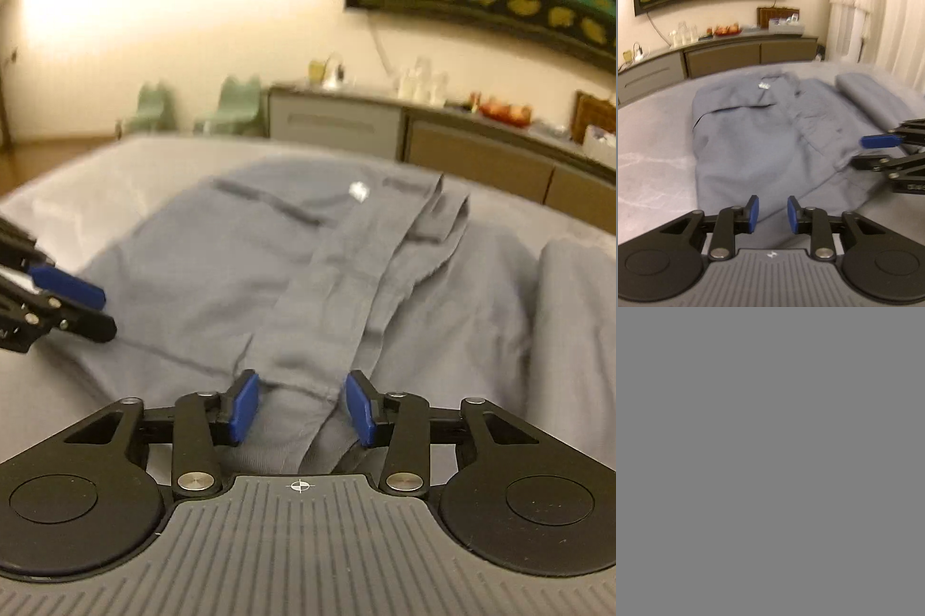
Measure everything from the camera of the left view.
| range to the shirt at <210, 265> | 8.8 in |
| closer: point <201, 427> or point <109, 483> | point <109, 483> |
| viewer distance to point <344, 111> | 50.5 in |
| d(the shirt at <210, 265>, point <201, 427>) | 6.4 in |
| 3D dist point <504, 131> to point <109, 483> | 54.9 in |
| point <202, 446>/point <353, 53> closer to camera | point <202, 446> |
